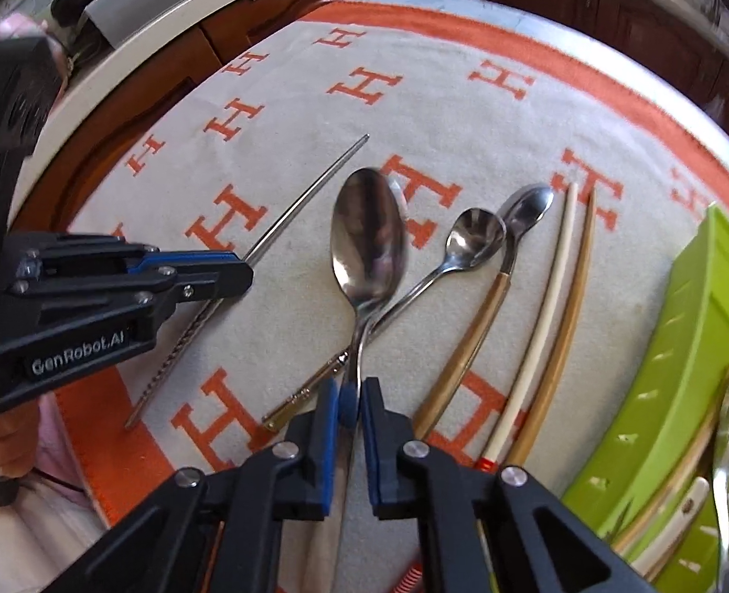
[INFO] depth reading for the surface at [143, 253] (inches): 4.9
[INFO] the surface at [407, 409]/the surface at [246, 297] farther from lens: surface at [246, 297]
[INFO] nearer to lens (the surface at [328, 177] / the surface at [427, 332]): surface at [427, 332]
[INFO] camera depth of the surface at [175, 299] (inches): 4.6
